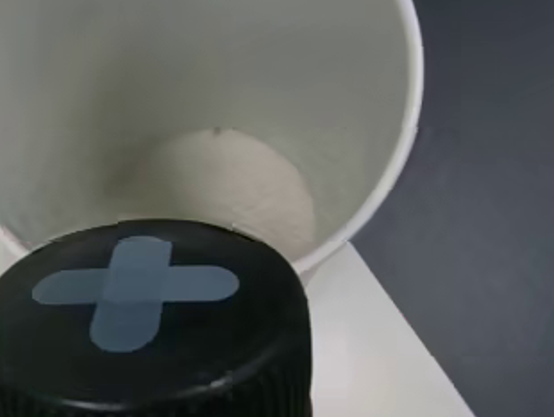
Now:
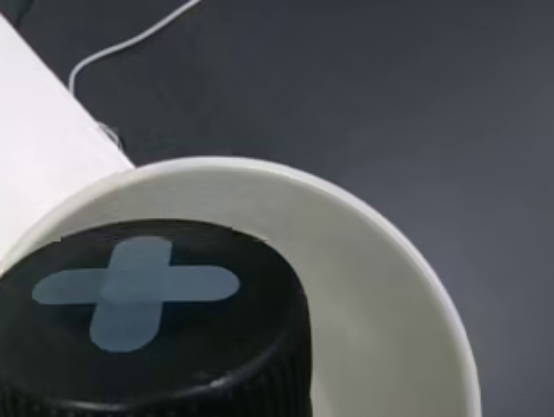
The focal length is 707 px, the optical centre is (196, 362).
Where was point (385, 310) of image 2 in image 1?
[357, 28]
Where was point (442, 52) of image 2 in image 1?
out of view
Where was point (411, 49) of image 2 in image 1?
out of view
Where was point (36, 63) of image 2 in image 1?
out of view
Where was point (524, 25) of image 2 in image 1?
out of view
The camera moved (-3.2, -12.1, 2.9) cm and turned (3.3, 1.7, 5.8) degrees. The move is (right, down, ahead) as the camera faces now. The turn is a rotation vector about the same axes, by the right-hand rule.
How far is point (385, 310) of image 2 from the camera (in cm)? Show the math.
Same point in image 1: (357, 28)
Lens distortion: small
Without the rotation = (357, 28) rotated by (-3.3, -1.7, -5.8) degrees = (300, 65)
Shift in y = 65 - 310 = -245 px
Pixels from centre = 65 - 362 = -297 px
Depth = (focal length × move down - pixels from centre × move ahead) / shift = (707 × (-12.1) - (-297) × 2.9) / (-245) = (-8554.7 - (-861.3)) / (-245) = -7693.4 / (-245) = 31.4 cm
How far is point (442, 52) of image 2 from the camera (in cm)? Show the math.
Same point in image 1: out of view, so can't triangulate
Depth ≈ 130.2 cm
